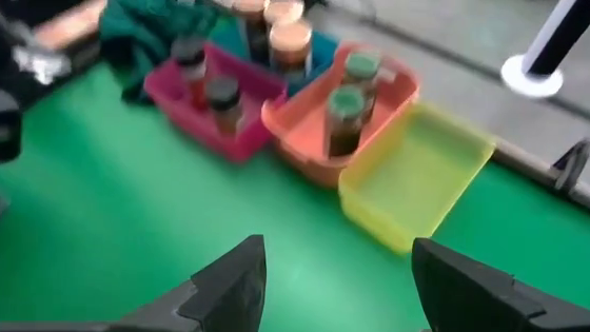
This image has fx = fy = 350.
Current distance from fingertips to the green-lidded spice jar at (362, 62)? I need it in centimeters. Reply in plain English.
The green-lidded spice jar at (362, 62) lies roughly 39.3 cm from the fingertips.
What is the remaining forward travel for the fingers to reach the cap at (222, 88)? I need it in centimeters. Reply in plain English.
The approach depth from the fingertips to the cap at (222, 88) is about 35.5 cm.
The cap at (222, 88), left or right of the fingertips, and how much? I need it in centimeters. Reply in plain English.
The lateral offset of the cap at (222, 88) from the gripper fingertips is 12.1 cm to the left.
